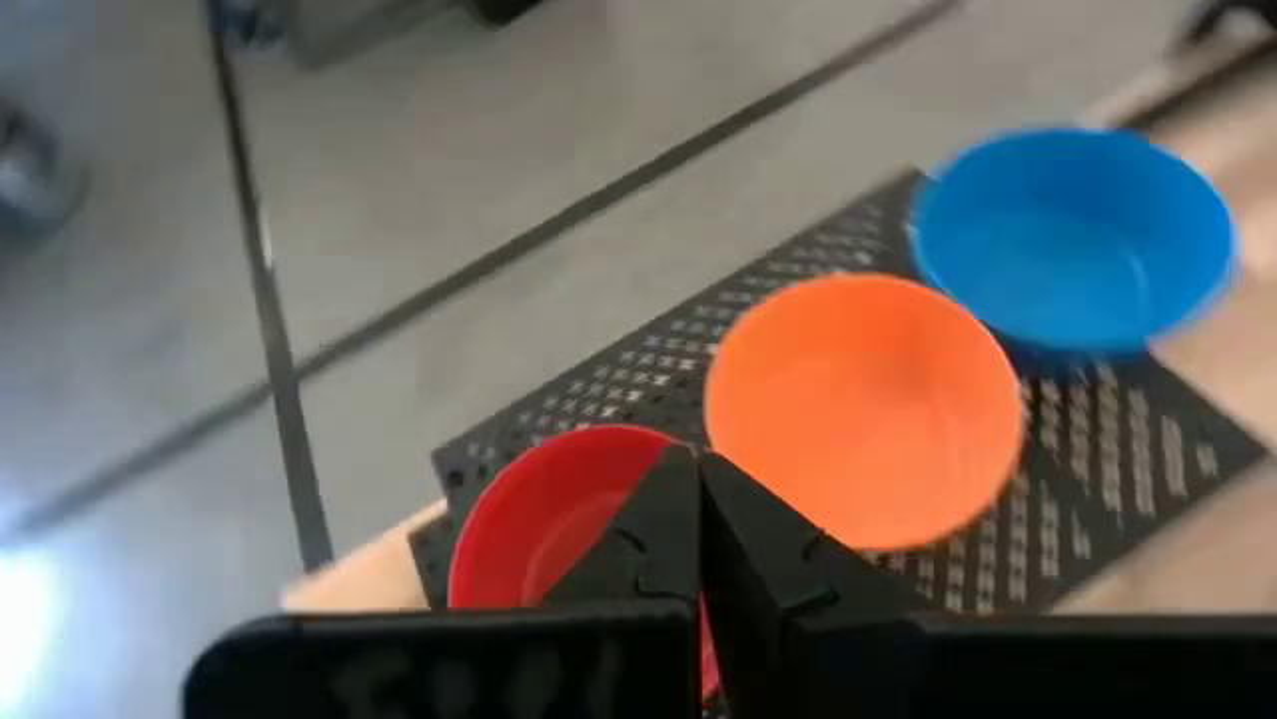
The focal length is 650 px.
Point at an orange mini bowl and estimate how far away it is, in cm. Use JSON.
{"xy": [862, 386], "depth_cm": 27.6}
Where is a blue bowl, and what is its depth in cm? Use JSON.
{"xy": [1070, 236], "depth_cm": 30.6}
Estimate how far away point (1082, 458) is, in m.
0.27
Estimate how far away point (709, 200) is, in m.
1.72
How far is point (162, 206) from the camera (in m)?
2.35
